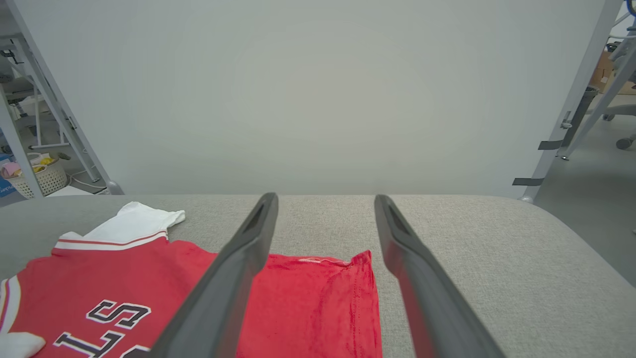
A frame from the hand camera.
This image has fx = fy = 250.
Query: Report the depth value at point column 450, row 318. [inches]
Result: 2.3 inches
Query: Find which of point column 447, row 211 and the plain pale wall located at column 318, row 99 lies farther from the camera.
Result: The plain pale wall located at column 318, row 99
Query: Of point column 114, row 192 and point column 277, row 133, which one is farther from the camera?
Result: Point column 114, row 192
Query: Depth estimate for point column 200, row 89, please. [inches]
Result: 21.9 inches
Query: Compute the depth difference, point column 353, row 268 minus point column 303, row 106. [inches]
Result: -10.8 inches
